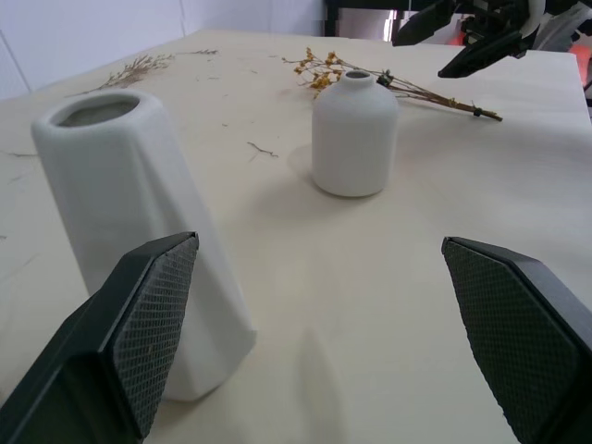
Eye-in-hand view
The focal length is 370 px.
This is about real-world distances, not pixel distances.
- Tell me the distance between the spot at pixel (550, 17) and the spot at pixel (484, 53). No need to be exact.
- I get 2 inches.
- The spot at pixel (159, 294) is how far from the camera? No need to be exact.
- 3 inches from the camera.
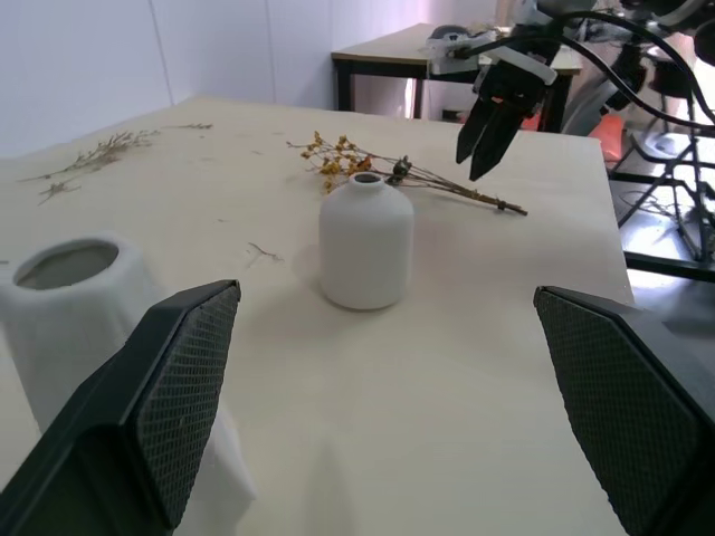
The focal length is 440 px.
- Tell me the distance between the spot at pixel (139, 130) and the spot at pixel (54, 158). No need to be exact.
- I get 6 inches.
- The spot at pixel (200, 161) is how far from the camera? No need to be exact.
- 23 inches from the camera.
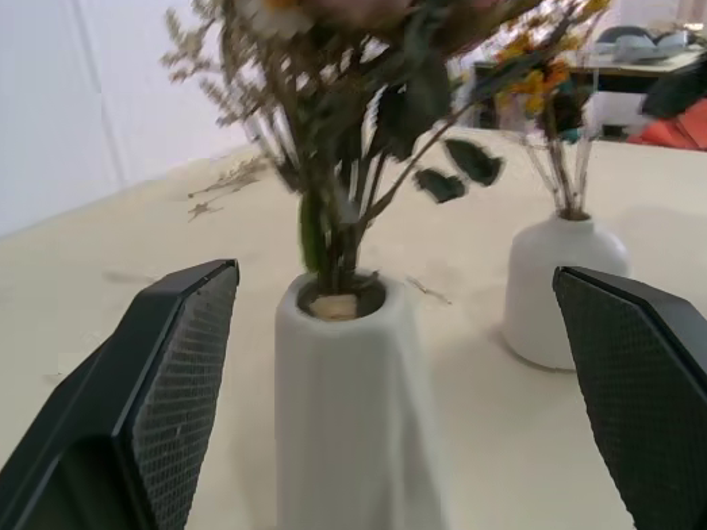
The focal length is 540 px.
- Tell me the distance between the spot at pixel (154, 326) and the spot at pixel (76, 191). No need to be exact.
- I get 26 inches.
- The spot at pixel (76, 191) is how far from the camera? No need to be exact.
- 26 inches from the camera.
